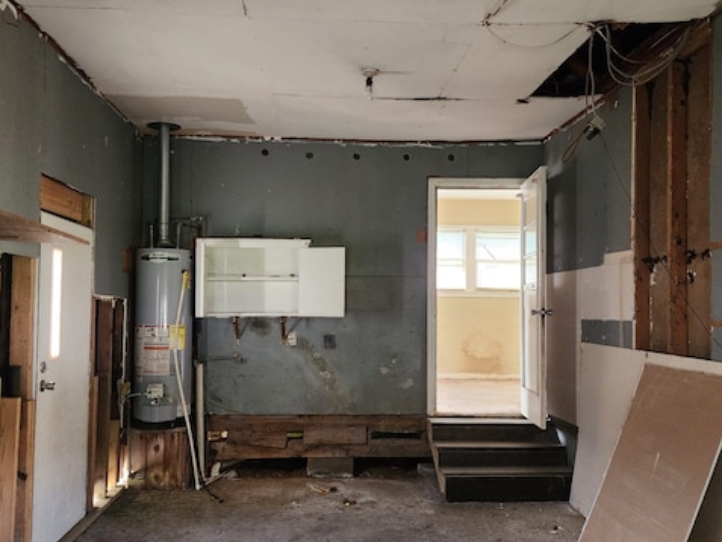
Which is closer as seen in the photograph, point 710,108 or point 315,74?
point 710,108

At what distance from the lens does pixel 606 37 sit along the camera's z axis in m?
2.93

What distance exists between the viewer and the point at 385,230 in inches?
188

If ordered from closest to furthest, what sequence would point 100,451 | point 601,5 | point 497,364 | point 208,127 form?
point 601,5 → point 100,451 → point 208,127 → point 497,364

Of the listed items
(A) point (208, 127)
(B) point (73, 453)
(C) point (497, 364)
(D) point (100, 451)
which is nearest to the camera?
(B) point (73, 453)

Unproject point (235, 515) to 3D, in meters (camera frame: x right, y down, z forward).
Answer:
(-0.82, 1.60, 3.55)

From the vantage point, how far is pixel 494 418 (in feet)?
14.5

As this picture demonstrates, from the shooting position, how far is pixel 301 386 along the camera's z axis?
15.1 ft

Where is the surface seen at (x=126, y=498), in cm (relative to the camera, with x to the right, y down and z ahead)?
(-166, 161, 382)

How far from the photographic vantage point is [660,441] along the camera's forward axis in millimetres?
2722

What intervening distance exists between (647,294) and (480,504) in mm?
1795

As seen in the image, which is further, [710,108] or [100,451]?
[100,451]

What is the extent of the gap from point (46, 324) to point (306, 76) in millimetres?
2069

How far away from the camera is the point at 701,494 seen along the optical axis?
2332 millimetres

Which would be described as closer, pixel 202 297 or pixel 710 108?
pixel 710 108

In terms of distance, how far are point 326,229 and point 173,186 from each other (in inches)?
52.1

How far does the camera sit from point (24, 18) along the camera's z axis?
2.73 metres

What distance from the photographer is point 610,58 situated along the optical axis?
11.2 feet

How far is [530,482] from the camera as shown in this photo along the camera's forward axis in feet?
12.8

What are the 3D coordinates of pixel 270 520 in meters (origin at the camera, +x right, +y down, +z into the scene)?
(-0.58, 1.60, 3.48)

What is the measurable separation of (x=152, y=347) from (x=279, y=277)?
1.12 m

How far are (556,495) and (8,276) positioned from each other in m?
3.69

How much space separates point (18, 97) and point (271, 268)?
2.27 m
